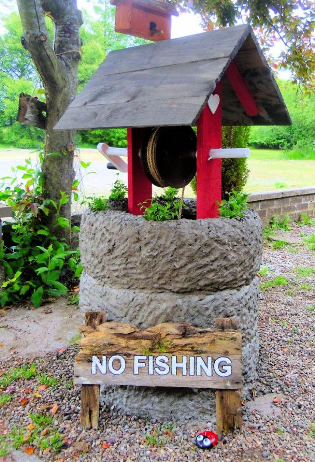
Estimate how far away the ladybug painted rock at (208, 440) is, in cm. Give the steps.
Opposite edges: (195, 439), (218, 439)
Real size ≈ 10.8 cm
Size in the image = 218 - 195 = 23 px
Focal length ≈ 410 px
Distance from the camera = focal length * real size / size in the image = 410 * 10.8 / 23 = 192.5 cm
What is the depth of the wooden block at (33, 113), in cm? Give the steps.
Opposite edges: (20, 93), (45, 129)
Real size ≈ 40.0 cm
Size in the image = sqrt((45 - 20)^2 + (129 - 93)^2) = 44 px
Distance from the camera = focal length * real size / size in the image = 410 * 40.0 / 44 = 372.7 cm
